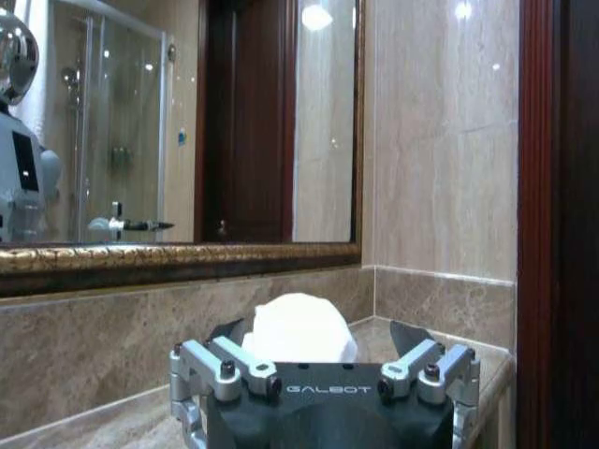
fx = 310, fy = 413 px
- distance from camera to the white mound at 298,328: 0.50 m.
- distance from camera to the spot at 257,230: 1.50 m.
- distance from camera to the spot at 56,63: 1.84 m.
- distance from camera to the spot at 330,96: 1.13 m.
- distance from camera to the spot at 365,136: 0.97 m.
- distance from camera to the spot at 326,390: 0.12 m.
